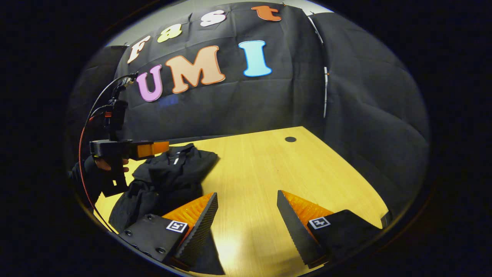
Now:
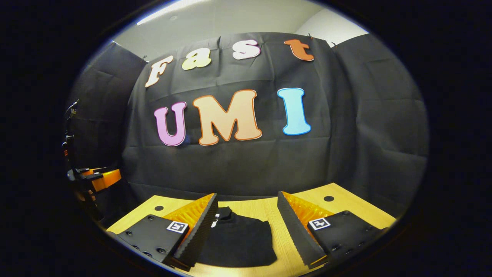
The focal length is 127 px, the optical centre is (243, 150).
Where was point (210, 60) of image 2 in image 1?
[180, 31]
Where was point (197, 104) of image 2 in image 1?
[169, 64]
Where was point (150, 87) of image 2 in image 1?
[131, 62]
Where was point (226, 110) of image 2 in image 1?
[192, 64]
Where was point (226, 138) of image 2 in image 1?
[195, 84]
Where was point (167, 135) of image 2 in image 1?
[147, 93]
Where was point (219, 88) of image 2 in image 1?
[187, 49]
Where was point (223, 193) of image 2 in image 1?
[196, 134]
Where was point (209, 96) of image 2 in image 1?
[179, 56]
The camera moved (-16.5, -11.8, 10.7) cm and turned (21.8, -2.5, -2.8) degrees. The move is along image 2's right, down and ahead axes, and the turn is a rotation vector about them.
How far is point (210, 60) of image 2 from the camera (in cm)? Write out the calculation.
Match in image 1: (180, 31)
Lens distortion: too large to triangulate
Depth ≈ 63.8 cm
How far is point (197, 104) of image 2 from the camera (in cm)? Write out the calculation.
Match in image 1: (169, 64)
Lens distortion: too large to triangulate
Depth ≈ 66.9 cm
